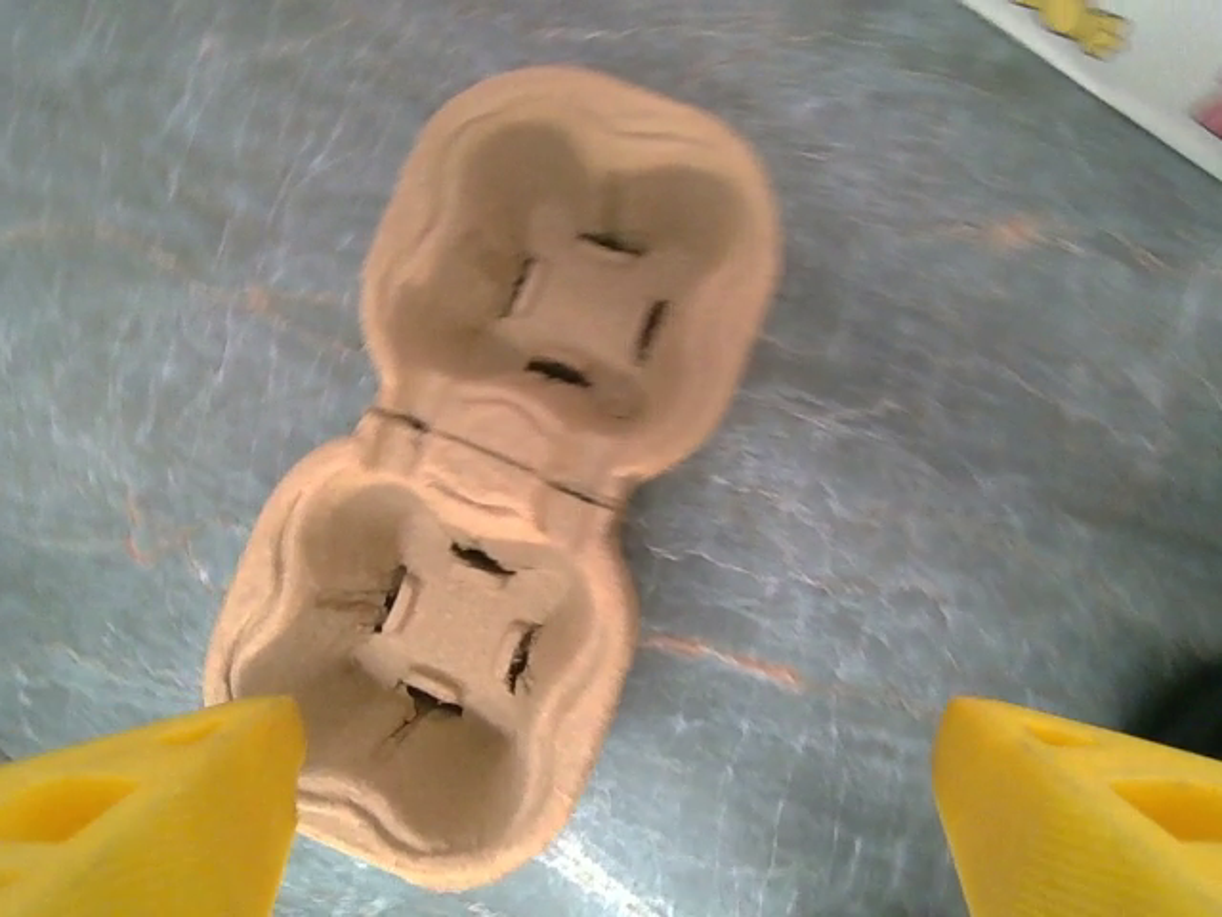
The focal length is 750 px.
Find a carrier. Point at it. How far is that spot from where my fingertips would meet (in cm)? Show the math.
Where the fingertips would meet: at (621, 733), depth ~ 9.3 cm
Carrier: at (571, 285), depth ~ 24.0 cm
Forward = object depth - fingertip depth = 24.0 - 9.3 = 14.7 cm
Right of the fingertips ~ -1.5 cm
Down from the fingertips ~ -8.9 cm
Distance = sqrt(forward**2 + right**2 + down**2) = sqrt(14.7**2 + (-1.5)**2 + (-8.9)**2) = 17.2 cm
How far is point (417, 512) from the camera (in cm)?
23.2
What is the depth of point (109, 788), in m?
0.07
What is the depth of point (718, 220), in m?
0.21
